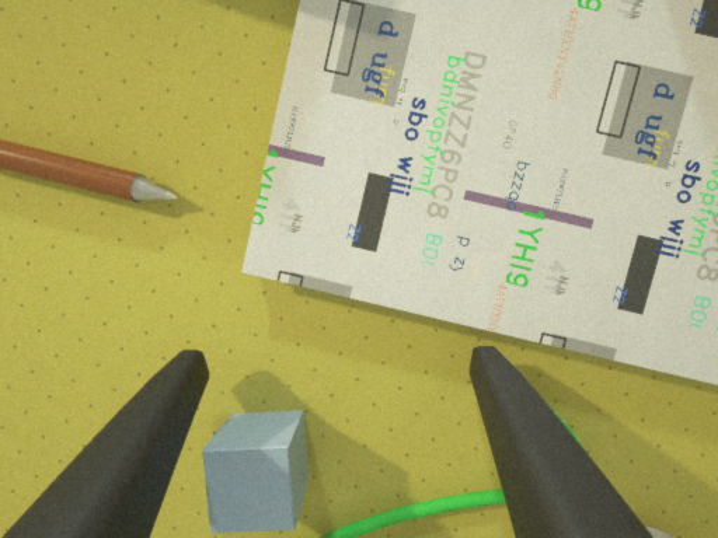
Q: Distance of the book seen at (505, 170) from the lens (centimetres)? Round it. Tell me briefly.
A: That's 15cm.
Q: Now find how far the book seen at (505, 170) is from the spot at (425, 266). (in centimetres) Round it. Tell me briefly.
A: That's roughly 5cm.
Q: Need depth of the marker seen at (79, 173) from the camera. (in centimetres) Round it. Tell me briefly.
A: 15cm from the camera.
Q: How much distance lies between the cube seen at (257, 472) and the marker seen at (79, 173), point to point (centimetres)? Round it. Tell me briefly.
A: Looks like 13cm.
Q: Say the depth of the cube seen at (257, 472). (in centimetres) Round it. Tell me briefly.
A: Roughly 14cm from the viewpoint.
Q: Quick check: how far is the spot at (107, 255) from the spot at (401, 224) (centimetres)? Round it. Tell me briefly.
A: Just about 13cm.
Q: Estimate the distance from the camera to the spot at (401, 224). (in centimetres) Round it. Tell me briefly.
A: Roughly 15cm.
